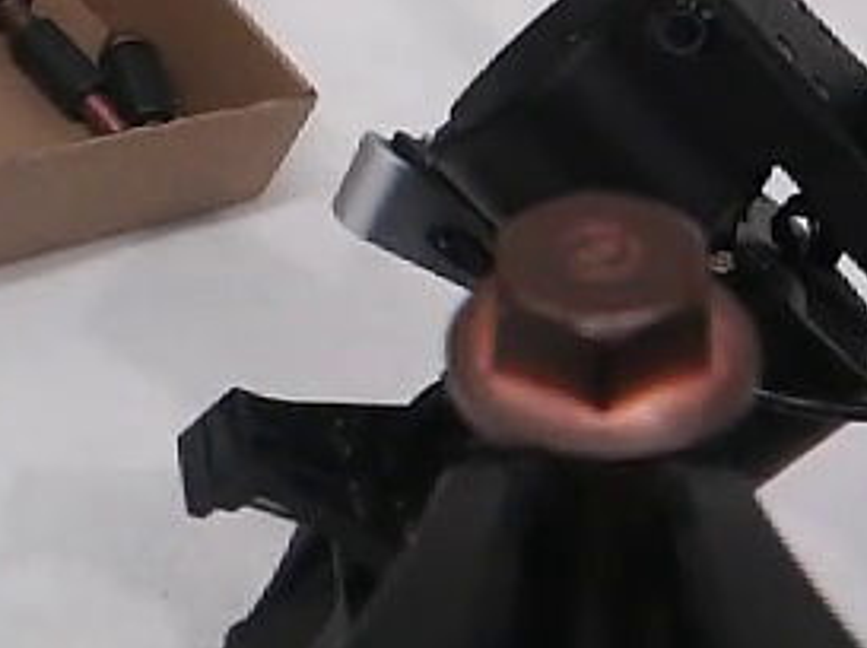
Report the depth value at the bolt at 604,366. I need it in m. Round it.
0.09 metres.

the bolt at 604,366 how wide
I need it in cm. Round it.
2 centimetres.

